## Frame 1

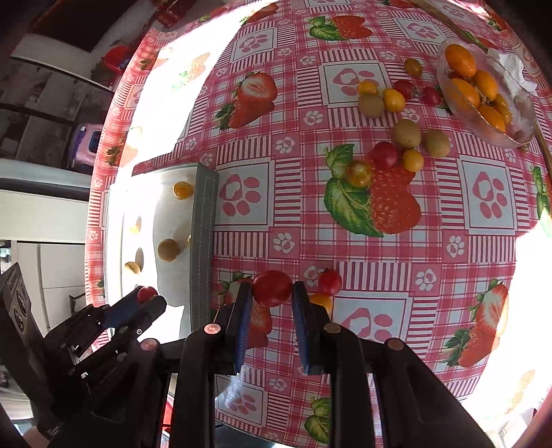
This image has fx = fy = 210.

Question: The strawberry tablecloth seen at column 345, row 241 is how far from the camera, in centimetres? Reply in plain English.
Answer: It's roughly 16.8 centimeters from the lens.

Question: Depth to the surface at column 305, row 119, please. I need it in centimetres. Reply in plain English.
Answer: The camera is 18.6 centimeters from the surface at column 305, row 119.

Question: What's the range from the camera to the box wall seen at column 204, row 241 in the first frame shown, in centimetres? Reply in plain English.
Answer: Roughly 20.4 centimeters from the viewpoint.

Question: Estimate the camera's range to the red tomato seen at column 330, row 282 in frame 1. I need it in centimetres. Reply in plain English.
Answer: Looks like 15.8 centimeters.

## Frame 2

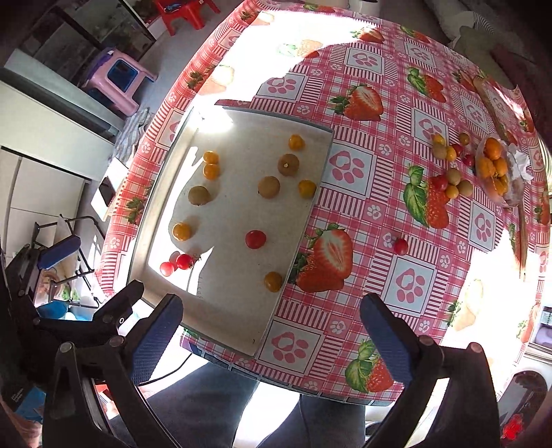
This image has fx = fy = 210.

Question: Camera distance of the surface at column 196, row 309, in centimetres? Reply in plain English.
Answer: The surface at column 196, row 309 sits about 26.4 centimeters away.

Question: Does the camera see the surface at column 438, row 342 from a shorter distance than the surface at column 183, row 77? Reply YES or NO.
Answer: YES.

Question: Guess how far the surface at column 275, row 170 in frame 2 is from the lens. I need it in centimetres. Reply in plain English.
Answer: Close to 26.5 centimeters.

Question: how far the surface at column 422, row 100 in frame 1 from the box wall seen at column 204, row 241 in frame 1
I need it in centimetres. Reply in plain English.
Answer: Best guess: 26.7 centimeters.

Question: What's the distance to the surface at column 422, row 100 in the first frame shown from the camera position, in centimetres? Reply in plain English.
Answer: 13.8 centimeters, roughly.

